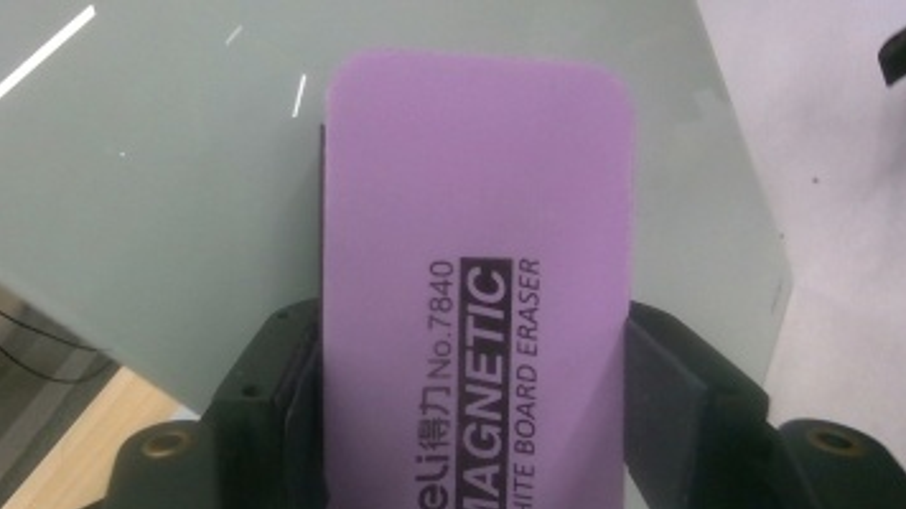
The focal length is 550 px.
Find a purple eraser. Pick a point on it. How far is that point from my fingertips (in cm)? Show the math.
Where the fingertips would meet: at (459, 342), depth ≈ 11.4 cm
Purple eraser: at (482, 146), depth ≈ 8.1 cm
Forward = object depth - fingertip depth = 8.1 - 11.4 = -3.3 cm
Right of the fingertips ≈ 0.1 cm
Down from the fingertips ≈ -3.1 cm
Total distance = sqrt(forward^2 + right^2 + down^2) = sqrt((-3.3)^2 + 0.1^2 + (-3.1)^2) = 4.5 cm
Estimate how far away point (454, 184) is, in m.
0.080
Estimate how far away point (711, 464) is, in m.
0.068
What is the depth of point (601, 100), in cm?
8.3
